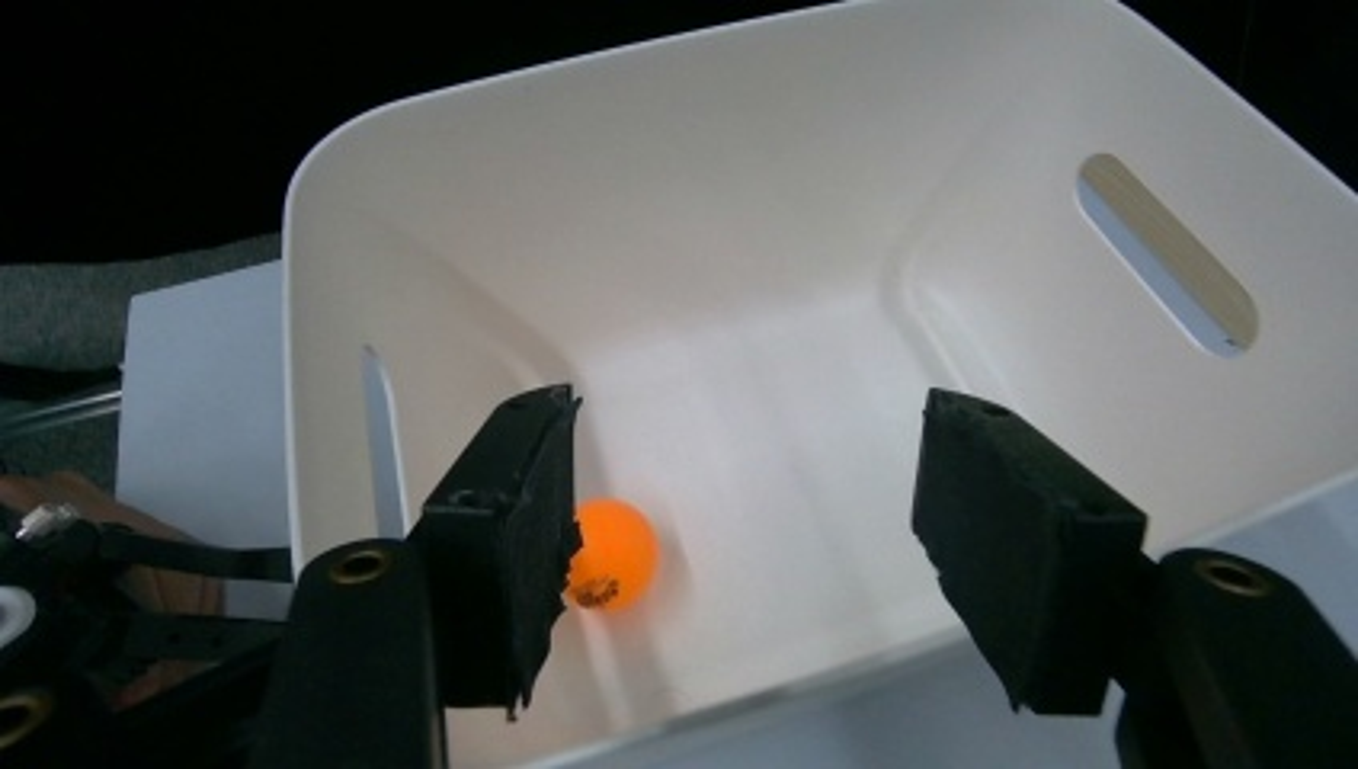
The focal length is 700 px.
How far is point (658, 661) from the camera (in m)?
0.258
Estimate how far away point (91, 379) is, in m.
1.098
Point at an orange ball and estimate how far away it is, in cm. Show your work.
Position in the image: (616, 555)
Edges: (607, 610), (624, 502)
Size in the image = sqrt((624 - 607)^2 + (610 - 502)^2) = 109 px
True size: about 4.0 cm
Distance from the camera = focal length * true size / size in the image = 700 * 4.0 / 109 = 25.7 cm
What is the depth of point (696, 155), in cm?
24.9
